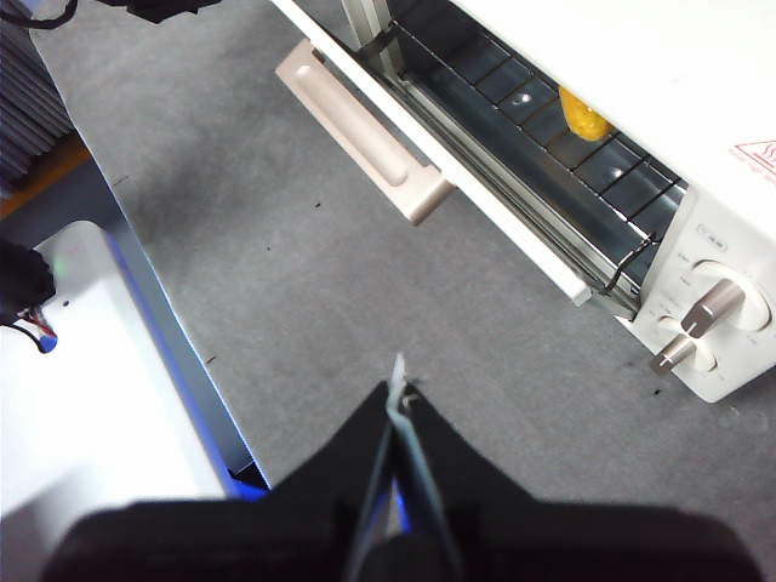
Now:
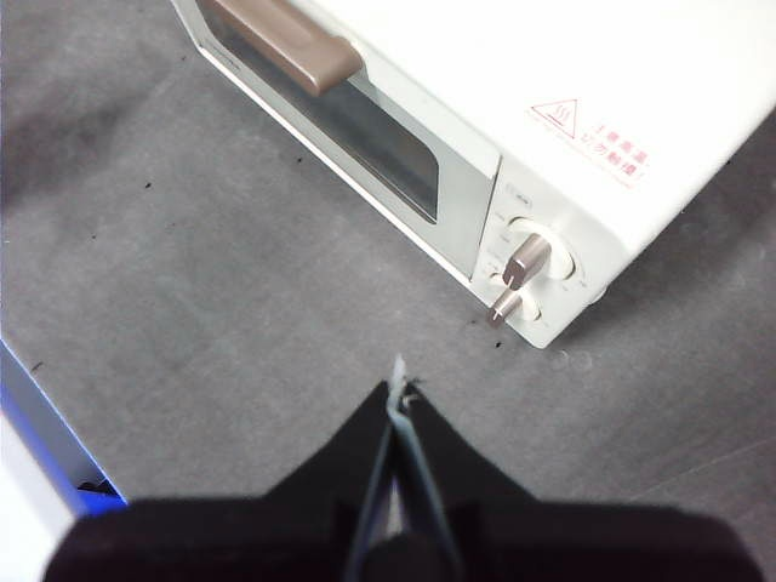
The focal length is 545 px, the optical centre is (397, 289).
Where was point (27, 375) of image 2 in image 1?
[202, 366]
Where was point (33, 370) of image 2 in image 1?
[207, 363]
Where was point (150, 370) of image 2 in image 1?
[306, 374]
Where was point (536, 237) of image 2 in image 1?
[728, 283]
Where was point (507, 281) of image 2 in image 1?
[687, 328]
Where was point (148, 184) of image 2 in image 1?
[318, 204]
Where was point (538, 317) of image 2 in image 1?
[714, 368]
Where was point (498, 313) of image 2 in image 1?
[668, 360]
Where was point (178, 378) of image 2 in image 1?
[330, 386]
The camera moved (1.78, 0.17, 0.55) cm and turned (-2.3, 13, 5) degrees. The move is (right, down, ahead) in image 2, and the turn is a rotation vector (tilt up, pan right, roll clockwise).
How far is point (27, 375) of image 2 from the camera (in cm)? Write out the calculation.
In image 1: (202, 366)
Lens distortion: small
Without the rotation = (202, 366) rotated by (2.3, -13, -5) degrees = (57, 376)
Disparity in x = 57 - 27 = 30 px
Pixels from centre = 57 - 397 = -340 px
Depth = (focal length × move right - pixels from centre × move ahead) / disparity = (545 × 1.78 - (-340) × 0.55) / 30 = (970.1 - (-187)) / 30 = 1157.1 / 30 = 38.6 cm
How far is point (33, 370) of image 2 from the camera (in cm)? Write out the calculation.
In image 1: (207, 363)
Lens distortion: small
Without the rotation = (207, 363) rotated by (2.3, -13, -5) degrees = (63, 372)
Disparity in x = 63 - 33 = 30 px
Pixels from centre = 63 - 397 = -334 px
Depth = (focal length × move right - pixels from centre × move ahead) / disparity = (545 × 1.78 - (-334) × 0.55) / 30 = (970.1 - (-183.7)) / 30 = 1153.8 / 30 = 38.5 cm
